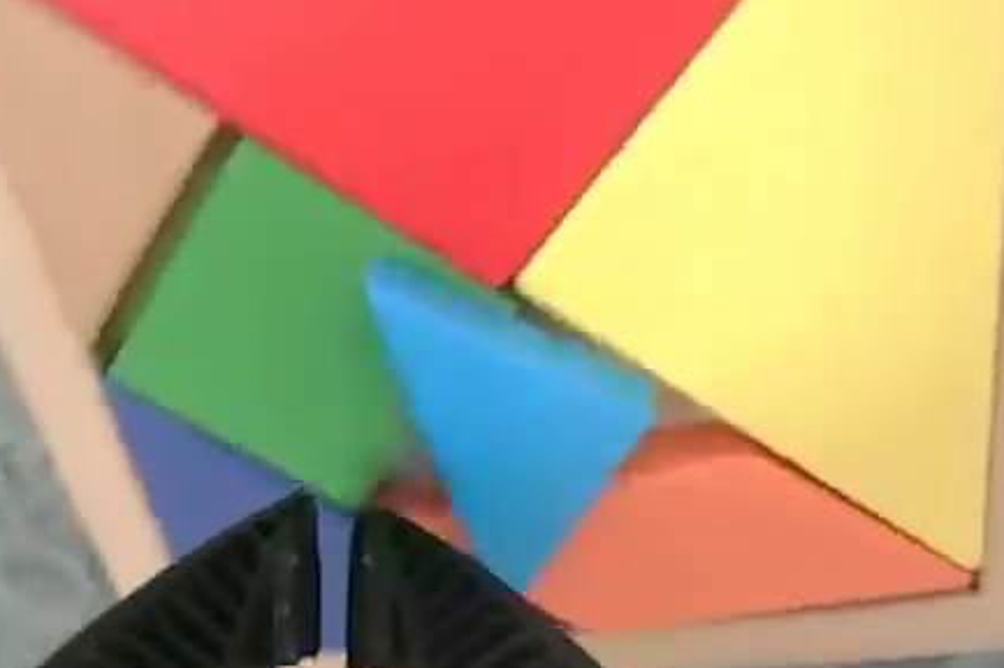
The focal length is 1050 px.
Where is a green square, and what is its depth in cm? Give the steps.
Location: (251, 335)
Opposite edges: (159, 249), (401, 387)
Span in the image = sqrt((401 - 159)^2 + (387 - 249)^2) = 279 px
Physical span: about 3.3 cm
Distance = focal length * physical span / span in the image = 1050 * 3.3 / 279 = 12.4 cm
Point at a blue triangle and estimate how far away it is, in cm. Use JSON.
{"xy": [506, 425], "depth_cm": 12.2}
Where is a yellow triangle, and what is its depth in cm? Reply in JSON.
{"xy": [819, 256], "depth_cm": 11.3}
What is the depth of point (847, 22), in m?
0.10
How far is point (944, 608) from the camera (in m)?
0.14
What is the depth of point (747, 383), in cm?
12.2
